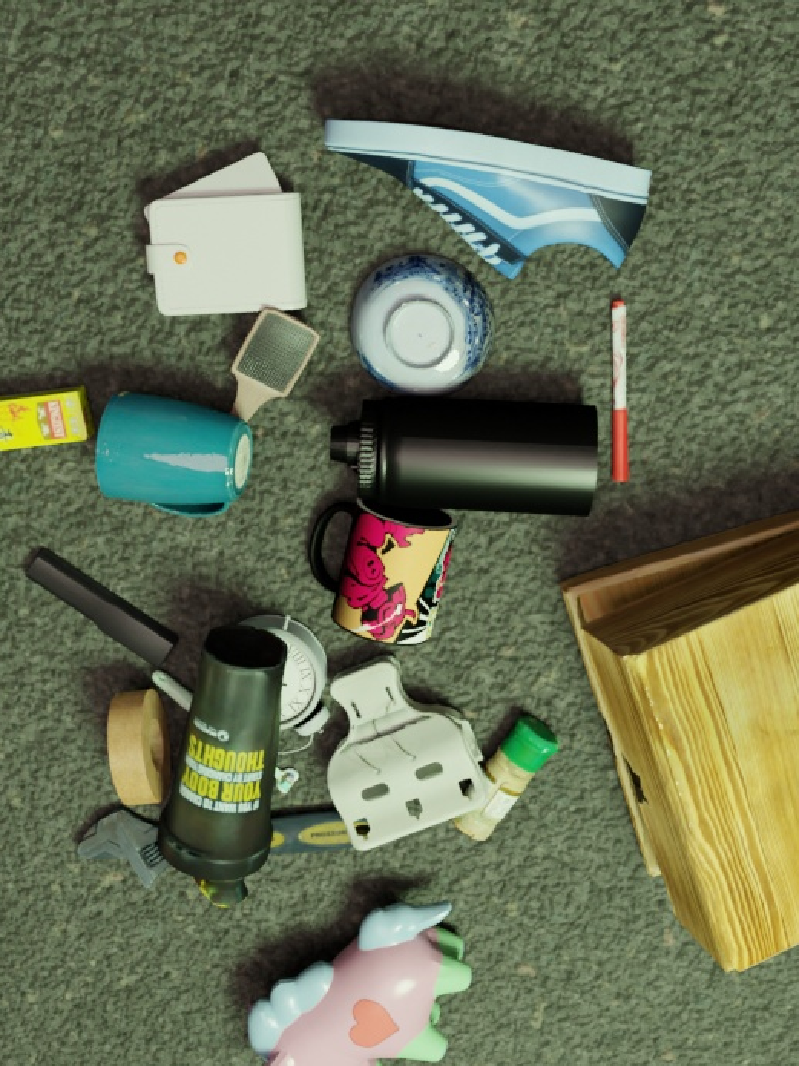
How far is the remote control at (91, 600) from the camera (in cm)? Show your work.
Opposite edges: (28, 559), (169, 653)
Physical span across the view ≈ 14.1 cm
Span in pixels = √((169 − 28)² + (653 − 559)²) = 169 px
Focal length ≈ 1410 px
Depth = focal length × physical span ÷ span in pixels = 1410 × 14.1 ÷ 169 = 117.6 cm
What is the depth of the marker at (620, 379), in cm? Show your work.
Opposite edges: (619, 298), (620, 483)
Physical span across the view ≈ 14.4 cm
Span in pixels = √((620 − 619)² + (483 − 298)²) = 185 px
Depth = focal length × physical span ÷ span in pixels = 1410 × 14.4 ÷ 185 = 109.8 cm
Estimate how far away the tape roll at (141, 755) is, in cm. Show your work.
Opposite edges: (135, 689), (140, 806)
Physical span across the view ≈ 9.7 cm
Span in pixels = √((140 − 135)² + (806 − 689)²) = 117 px
Depth = focal length × physical span ÷ span in pixels = 1410 × 9.7 ÷ 117 = 116.9 cm
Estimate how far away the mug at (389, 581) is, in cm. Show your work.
Opposite edges: (307, 557), (451, 557)
Physical span across the view ≈ 11.5 cm
Span in pixels = 451 − 307 = 144 px
Depth = focal length × physical span ÷ span in pixels = 1410 × 11.5 ÷ 144 = 112.6 cm
